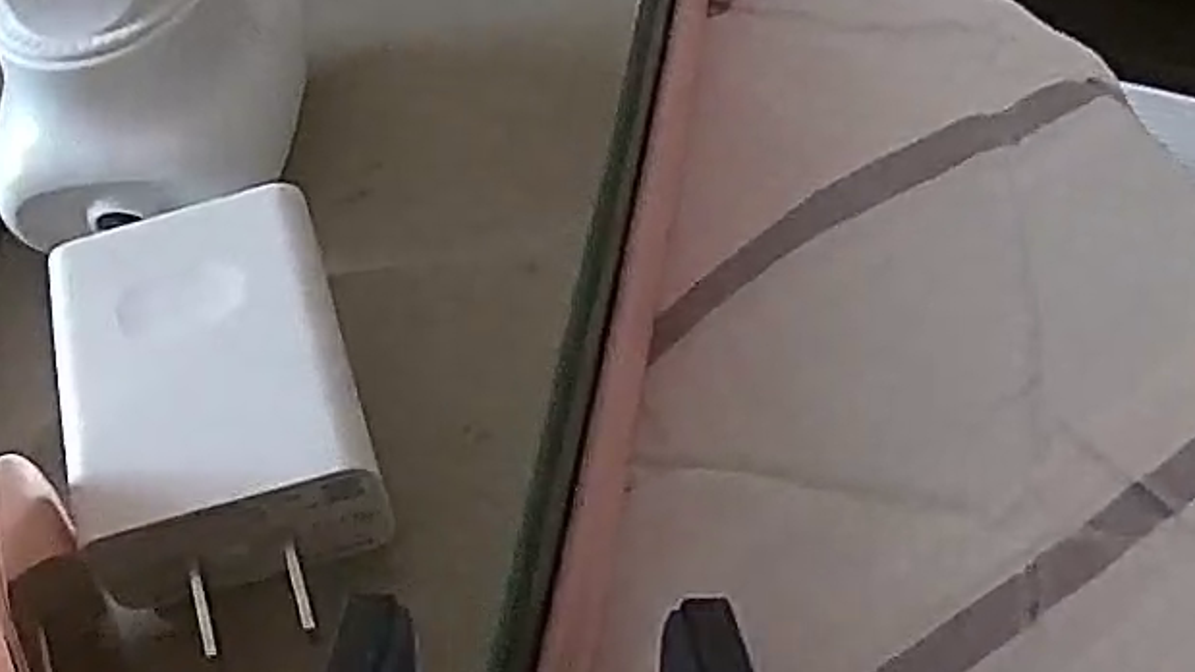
Which half of a non-mirrored copy of this photo contains the white charger, right or left? Format: JSON

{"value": "left"}

If y coordinates were measured upward from the bottom edge of the photo, which of the white plug adapter or the white charger would have the smaller y? Format: JSON

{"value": "the white charger"}

Suppose the image is cut down the middle and the two halves trade places. Would the white plug adapter then sit in the left-hand half? Format: JSON

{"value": "no"}

